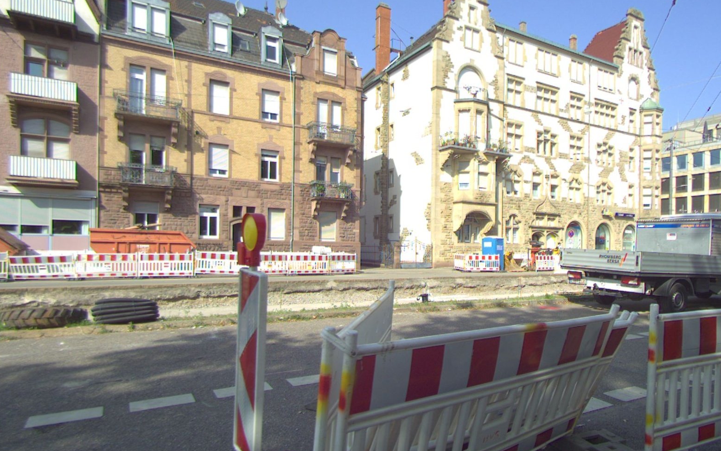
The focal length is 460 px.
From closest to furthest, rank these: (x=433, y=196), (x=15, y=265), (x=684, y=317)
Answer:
1. (x=684, y=317)
2. (x=15, y=265)
3. (x=433, y=196)

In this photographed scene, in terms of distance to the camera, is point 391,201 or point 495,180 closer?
point 495,180

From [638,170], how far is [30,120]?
48.9m

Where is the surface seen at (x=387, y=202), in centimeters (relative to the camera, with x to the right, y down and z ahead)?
(237, -182, 3873)

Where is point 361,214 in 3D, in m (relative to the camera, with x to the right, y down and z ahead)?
(0.21, -1.00, 41.91)

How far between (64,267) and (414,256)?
2195 cm

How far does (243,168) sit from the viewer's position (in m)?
27.3

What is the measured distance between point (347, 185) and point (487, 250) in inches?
383

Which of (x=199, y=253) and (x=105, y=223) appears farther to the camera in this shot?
(x=105, y=223)

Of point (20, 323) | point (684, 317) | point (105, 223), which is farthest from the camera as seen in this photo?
point (105, 223)

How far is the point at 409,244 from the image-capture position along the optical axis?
35751 millimetres

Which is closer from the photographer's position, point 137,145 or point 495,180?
point 137,145

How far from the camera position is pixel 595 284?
10856 millimetres

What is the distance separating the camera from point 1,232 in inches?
736

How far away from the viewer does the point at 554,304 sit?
10.3 metres

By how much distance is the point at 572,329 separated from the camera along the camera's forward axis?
737 cm

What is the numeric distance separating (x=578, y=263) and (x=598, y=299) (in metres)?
1.61

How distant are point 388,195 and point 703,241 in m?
29.4

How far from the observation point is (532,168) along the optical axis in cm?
3820

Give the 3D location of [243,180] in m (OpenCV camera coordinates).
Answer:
(-6.76, -2.51, 27.28)

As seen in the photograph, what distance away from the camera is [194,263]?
23.8 meters

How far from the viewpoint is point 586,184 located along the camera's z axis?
136ft

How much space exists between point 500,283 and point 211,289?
12.6 meters
